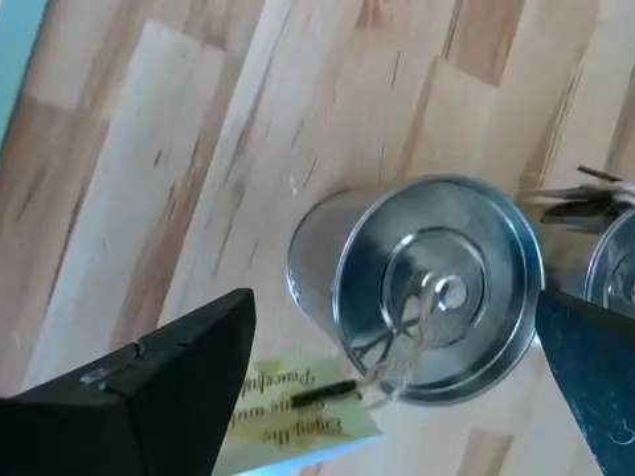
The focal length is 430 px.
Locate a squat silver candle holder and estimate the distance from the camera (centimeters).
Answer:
[418, 300], 13.8 centimeters

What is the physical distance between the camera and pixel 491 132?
9.24 inches

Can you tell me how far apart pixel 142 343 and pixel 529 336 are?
4.93 inches

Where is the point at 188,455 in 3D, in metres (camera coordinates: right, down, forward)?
(-0.023, 0.038, 0.077)

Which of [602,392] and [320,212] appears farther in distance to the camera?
[320,212]

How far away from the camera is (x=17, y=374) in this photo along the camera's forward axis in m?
0.192

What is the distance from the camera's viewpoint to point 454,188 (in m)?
0.135

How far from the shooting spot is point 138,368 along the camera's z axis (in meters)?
0.069

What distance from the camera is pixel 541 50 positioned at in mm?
239

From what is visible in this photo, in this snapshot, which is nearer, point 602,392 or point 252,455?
point 602,392

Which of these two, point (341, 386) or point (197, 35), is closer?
point (341, 386)

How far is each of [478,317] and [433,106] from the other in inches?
5.07

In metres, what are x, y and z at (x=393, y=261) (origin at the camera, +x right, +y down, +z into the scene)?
(0.024, 0.007, 0.135)

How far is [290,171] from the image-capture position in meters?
0.212

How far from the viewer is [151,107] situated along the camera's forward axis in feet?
0.647

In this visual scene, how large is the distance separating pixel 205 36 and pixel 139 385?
0.585 ft

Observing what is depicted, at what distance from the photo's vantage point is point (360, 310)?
133mm

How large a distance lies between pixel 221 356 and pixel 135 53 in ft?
0.525
